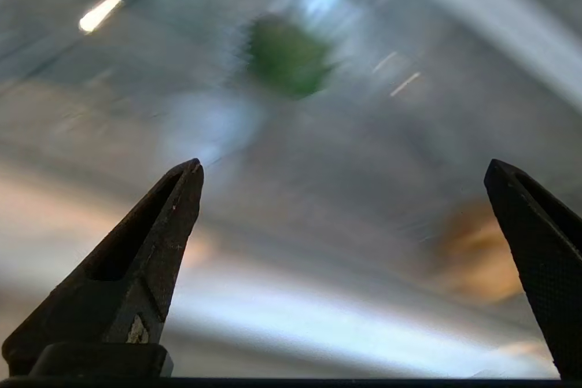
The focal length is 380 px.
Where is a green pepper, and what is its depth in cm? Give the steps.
Pixel: (287, 58)
Edges: (247, 36), (327, 80)
Size in the image = √((327 - 247)² + (80 - 36)²) = 91 px
Actual size ≈ 4.1 cm
Distance = focal length × actual size / size in the image = 380 × 4.1 / 91 = 17.1 cm
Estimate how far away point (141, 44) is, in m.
0.16
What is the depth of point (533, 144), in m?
0.22
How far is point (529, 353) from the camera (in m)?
0.32
